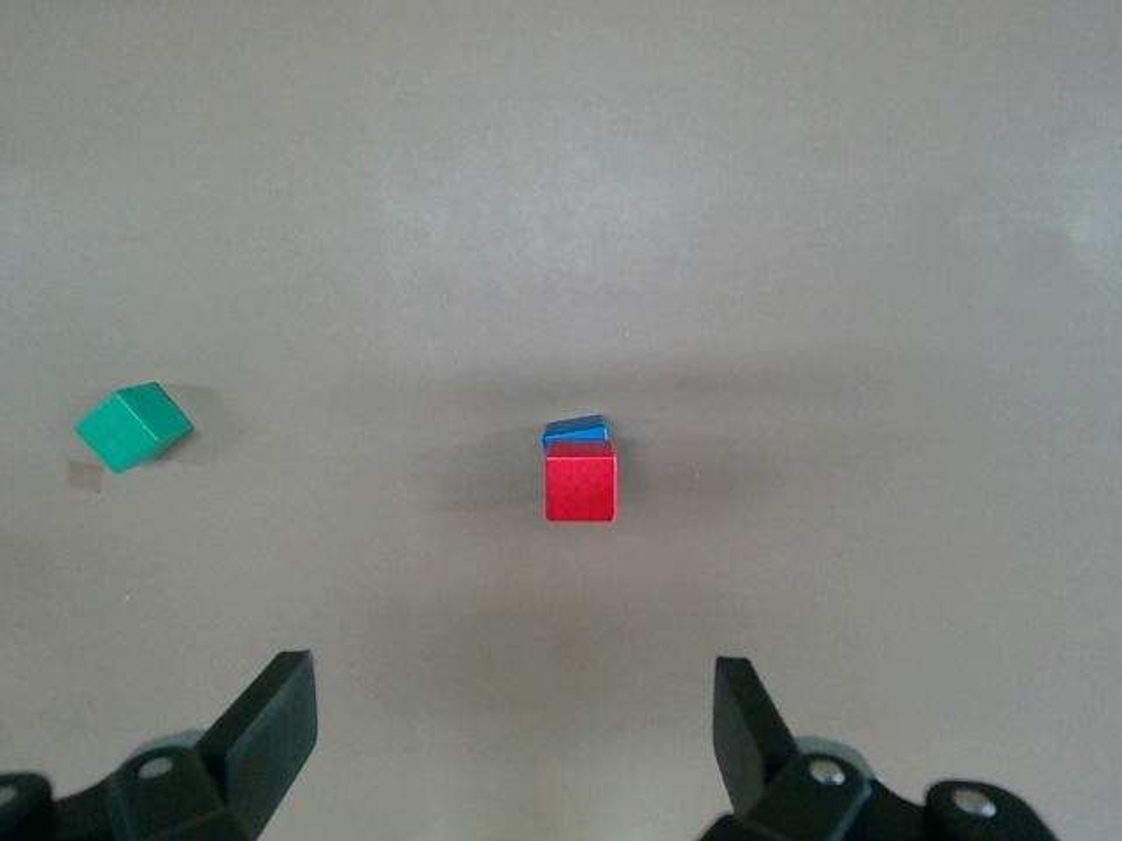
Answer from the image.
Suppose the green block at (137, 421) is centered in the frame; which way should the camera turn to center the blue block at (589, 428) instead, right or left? Right.
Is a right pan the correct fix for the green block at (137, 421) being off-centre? No.
